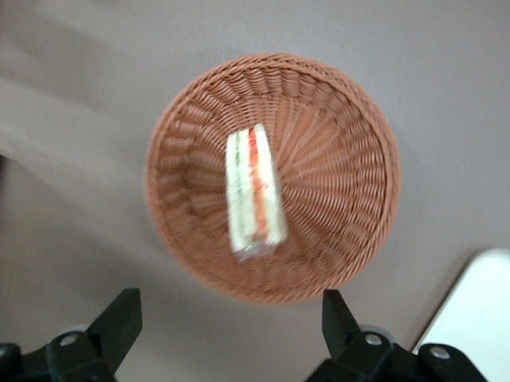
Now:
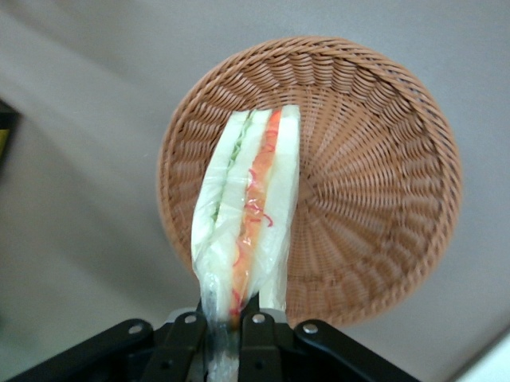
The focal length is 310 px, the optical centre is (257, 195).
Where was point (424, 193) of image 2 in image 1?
[372, 167]
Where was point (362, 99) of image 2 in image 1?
[309, 99]
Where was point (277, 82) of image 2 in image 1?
[237, 95]
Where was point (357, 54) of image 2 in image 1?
[297, 63]
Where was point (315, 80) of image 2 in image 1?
[268, 89]
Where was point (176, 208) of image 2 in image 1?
[166, 216]
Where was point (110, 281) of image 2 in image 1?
[112, 299]
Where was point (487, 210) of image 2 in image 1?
[425, 174]
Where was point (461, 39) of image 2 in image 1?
[377, 41]
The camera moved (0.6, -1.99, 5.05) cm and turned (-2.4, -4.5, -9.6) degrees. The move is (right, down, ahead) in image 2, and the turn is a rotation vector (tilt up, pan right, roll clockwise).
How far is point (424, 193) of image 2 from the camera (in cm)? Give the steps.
Match in image 1: (372, 167)
Lens distortion: small
Without the rotation = (372, 167) rotated by (2.4, 4.5, 9.6) degrees = (405, 175)
Disparity in x = 405 - 424 = -19 px
Pixels from centre = 405 - 257 = 148 px
Depth = (focal length × move right - pixels from centre × move ahead) / disparity = (310 × 0.6 - 148 × 5.05) / (-19) = (186 - 747.4) / (-19) = -561.4 / (-19) = 29.5 cm
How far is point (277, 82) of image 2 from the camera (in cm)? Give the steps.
Match in image 1: (237, 95)
Lens distortion: small
Without the rotation = (237, 95) rotated by (2.4, 4.5, 9.6) degrees = (279, 81)
Disparity in x = 279 - 277 = 2 px, too small to triangulate
Depth by eye ≈ 31.5 cm
